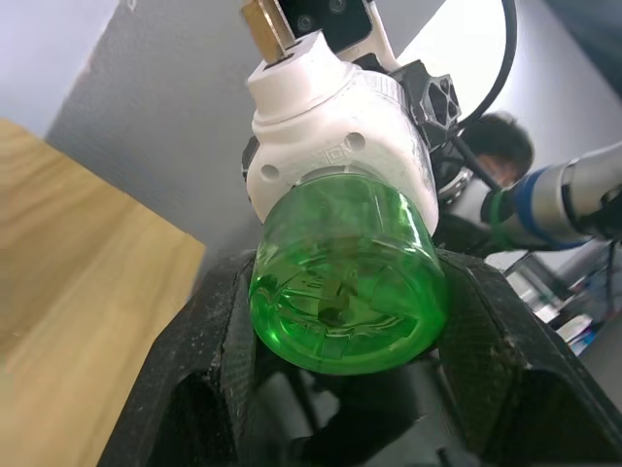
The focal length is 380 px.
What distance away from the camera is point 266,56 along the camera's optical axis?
0.331ft

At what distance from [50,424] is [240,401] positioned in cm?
23.8

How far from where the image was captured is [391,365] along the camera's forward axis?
8.7 centimetres

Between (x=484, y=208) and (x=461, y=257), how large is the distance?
245 mm

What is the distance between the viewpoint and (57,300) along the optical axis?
30.4 centimetres

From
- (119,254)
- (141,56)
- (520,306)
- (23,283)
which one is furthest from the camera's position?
(141,56)

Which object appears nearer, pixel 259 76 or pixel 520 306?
pixel 520 306

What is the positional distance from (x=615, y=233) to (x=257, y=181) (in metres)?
0.255

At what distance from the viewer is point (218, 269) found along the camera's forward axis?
0.084m

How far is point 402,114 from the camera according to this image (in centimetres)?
10.7

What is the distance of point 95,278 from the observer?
34.8 centimetres

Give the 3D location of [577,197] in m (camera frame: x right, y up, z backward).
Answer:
(0.184, 0.021, -0.259)

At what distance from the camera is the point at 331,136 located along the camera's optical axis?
0.322 feet

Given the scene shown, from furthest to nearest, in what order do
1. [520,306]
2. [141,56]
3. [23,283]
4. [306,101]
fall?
[141,56] → [23,283] → [306,101] → [520,306]

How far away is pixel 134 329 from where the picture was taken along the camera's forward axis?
0.336m

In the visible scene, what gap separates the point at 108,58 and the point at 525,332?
2.461ft

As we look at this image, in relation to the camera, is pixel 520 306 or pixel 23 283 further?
pixel 23 283

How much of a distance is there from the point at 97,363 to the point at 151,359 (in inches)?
10.71

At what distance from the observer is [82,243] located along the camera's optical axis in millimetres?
371

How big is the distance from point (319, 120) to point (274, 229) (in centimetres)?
3.1

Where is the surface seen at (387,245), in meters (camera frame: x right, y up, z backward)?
(0.015, -0.003, -0.073)

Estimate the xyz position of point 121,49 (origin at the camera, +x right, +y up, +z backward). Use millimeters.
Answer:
(-306, 294, -636)

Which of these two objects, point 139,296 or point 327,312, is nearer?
point 327,312
